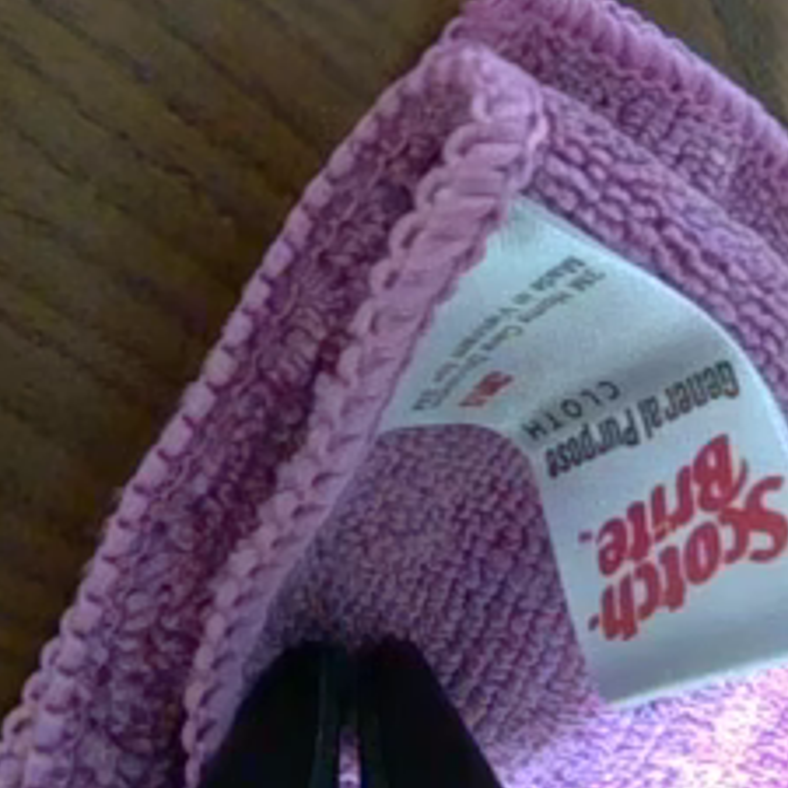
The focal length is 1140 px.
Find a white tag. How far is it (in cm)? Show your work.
Pixel: (653, 485)
Endpoints: (547, 544), (755, 367)
Apparent size = sqrt((755 - 547)^2 + (544 - 367)^2) = 273 px
True size: about 2.4 cm
Depth = focal length * true size / apparent size = 1140 * 2.4 / 273 = 10.0 cm
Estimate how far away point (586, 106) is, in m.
0.10
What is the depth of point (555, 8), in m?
0.09
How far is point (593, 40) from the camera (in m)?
0.09
